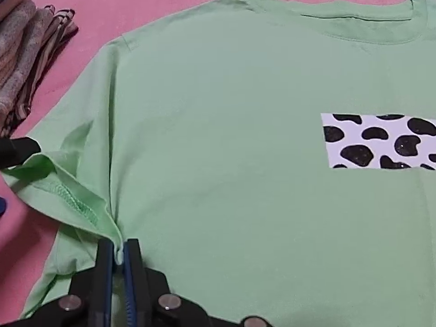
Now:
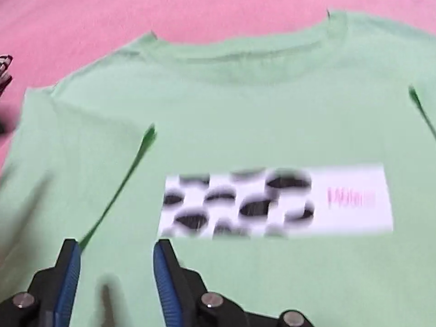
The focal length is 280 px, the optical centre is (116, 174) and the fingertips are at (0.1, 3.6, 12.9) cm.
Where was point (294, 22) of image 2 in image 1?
out of view
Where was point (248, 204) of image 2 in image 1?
[399, 145]
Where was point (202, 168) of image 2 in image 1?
[350, 111]
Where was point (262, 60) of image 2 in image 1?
[368, 24]
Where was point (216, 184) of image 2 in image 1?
[368, 125]
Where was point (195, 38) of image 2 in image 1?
out of view
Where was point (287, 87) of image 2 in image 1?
[396, 49]
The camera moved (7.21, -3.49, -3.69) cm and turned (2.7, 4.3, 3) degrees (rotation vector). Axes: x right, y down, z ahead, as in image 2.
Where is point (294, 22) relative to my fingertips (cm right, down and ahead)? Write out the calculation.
Same point in image 1: out of view, so can't triangulate
Estimated depth ≈ 18.5 cm
Right of the camera ≈ 16.0 cm
Down from the camera ≈ -13.6 cm
Offset = (right, down, depth) - fingertips = (16.0, -13.6, 18.5) - (0.1, 3.6, 12.9) = (15.9, -17.2, 5.6) cm
Would closing now pinch that exact spot? no
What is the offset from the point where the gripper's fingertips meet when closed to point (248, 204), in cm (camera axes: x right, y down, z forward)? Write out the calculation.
Same point in image 1: (399, 145)
Lens distortion: too large to triangulate
Estimated depth ≈ 13.8 cm
Right of the camera ≈ 7.1 cm
Down from the camera ≈ 1.6 cm
Offset = (right, down, depth) - fingertips = (7.1, 1.6, 13.8) - (0.1, 3.6, 12.9) = (7.0, -2.0, 0.9) cm
Would closing now pinch that exact spot? no
